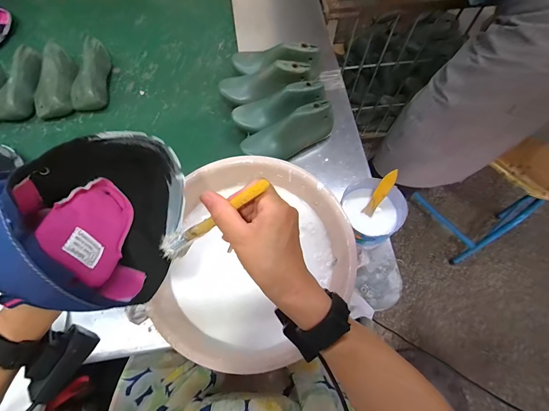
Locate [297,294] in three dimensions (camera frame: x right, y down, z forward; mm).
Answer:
(21, 83, 271)

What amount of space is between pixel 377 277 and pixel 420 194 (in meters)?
1.05

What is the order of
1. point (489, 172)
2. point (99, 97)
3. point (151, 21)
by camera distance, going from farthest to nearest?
point (489, 172) > point (151, 21) > point (99, 97)

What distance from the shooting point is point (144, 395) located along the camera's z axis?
484 mm

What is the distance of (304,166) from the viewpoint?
2.084ft

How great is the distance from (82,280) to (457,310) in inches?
52.89

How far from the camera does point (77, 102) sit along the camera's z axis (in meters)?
0.70

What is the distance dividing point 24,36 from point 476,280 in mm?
1787

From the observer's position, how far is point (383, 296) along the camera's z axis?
516 millimetres

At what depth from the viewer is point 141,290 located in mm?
304

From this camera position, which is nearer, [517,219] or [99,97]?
[99,97]

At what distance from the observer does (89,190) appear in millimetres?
279

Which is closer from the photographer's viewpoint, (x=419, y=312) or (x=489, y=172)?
(x=419, y=312)

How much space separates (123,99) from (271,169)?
1.639 ft

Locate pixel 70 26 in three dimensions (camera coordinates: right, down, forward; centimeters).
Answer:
(-58.9, -51.7, 84.2)

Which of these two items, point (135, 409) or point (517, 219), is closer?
point (135, 409)

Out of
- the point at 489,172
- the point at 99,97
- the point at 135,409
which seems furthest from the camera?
the point at 489,172

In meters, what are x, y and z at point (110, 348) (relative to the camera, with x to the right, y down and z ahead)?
(-0.272, 0.238, 0.484)

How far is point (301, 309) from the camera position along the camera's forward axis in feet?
0.88

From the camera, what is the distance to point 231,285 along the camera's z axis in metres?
0.46

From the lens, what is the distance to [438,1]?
0.76 meters

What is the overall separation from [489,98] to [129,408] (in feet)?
2.89

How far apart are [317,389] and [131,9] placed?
107.6 cm
